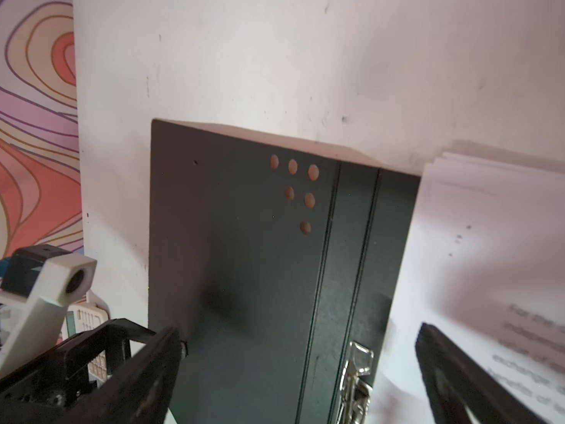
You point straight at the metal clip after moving 3.3 cm to the right and 6.6 cm down.
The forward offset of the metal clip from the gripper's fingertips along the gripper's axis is 1.7 cm.
